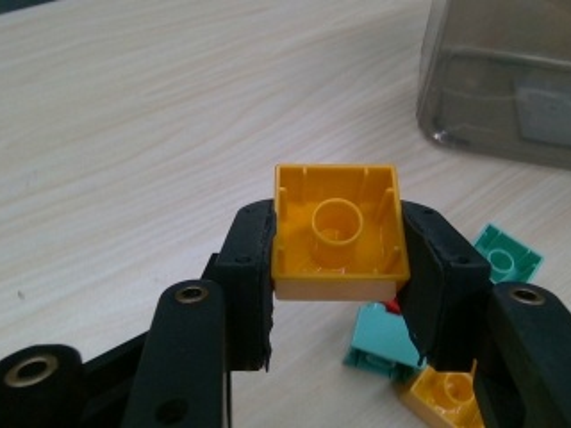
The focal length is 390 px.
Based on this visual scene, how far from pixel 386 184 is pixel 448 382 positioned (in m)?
0.10

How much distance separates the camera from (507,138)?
265 mm

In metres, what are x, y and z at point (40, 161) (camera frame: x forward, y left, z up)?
(0.261, 0.162, 0.035)

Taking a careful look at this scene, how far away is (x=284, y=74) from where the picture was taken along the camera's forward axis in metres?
0.31

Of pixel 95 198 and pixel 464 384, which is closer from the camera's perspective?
pixel 464 384

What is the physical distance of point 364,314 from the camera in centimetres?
16.7

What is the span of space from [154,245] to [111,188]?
0.05 meters

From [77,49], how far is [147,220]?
7.73 inches

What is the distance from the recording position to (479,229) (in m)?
0.23

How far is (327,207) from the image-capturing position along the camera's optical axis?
0.10 metres

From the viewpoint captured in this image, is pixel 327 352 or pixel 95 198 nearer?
pixel 327 352

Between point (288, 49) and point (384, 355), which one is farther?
point (288, 49)

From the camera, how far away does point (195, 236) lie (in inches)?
8.92

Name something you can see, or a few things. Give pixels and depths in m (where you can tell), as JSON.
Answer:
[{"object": "teal block", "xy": [379, 343], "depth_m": 0.160}, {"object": "yellow block", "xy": [445, 396], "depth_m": 0.157}, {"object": "bin", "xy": [548, 98], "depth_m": 0.287}, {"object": "orange-yellow building block", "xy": [336, 234]}]

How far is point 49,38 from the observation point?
1.122 ft

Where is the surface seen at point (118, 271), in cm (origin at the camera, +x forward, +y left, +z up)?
(21.5, 9.1, -3.2)

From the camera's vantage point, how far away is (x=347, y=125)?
10.88 inches

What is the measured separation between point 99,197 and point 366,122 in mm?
186
